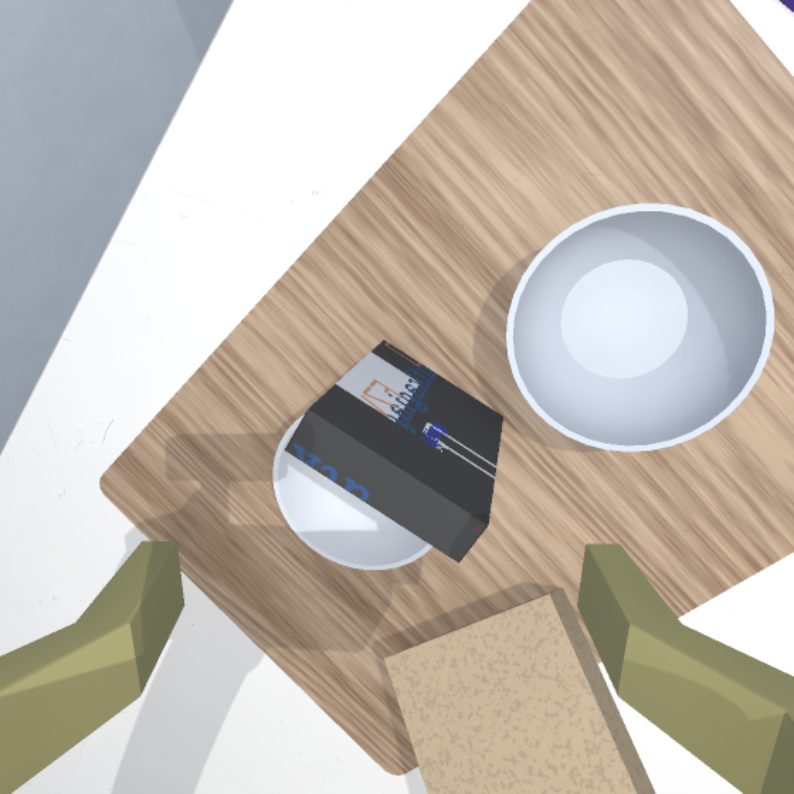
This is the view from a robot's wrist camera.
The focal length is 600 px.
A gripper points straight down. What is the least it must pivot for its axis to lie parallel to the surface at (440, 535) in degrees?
90
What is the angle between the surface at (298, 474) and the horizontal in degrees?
50
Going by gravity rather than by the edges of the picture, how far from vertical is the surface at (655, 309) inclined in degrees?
90
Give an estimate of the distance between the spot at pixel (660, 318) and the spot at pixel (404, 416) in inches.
5.4
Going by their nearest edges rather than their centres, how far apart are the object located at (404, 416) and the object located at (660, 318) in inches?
0.9
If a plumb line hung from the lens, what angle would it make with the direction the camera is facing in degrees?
21
